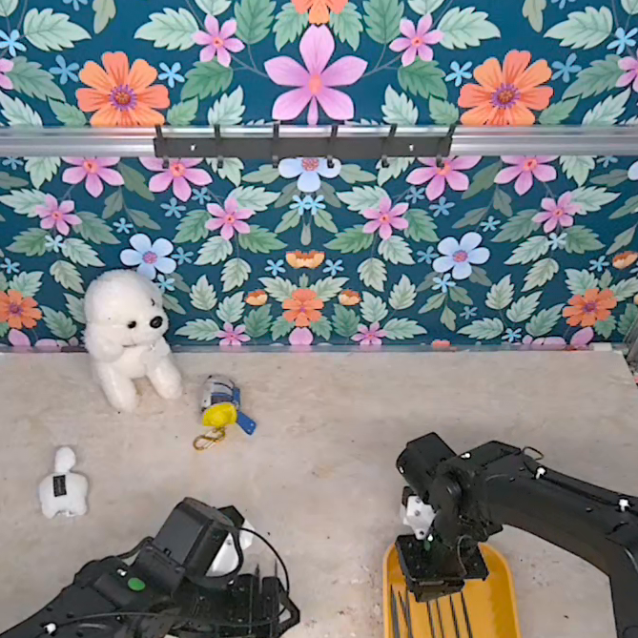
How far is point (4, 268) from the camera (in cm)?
113.8
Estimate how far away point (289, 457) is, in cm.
109.1
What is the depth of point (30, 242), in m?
1.10
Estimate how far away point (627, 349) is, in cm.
124.4
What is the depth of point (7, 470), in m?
1.08
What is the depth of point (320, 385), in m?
1.19
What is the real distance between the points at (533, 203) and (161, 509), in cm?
72.1
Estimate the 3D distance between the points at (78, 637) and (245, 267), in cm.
73.6
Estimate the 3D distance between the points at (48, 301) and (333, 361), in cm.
50.0
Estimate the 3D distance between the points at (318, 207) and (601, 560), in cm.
68.4
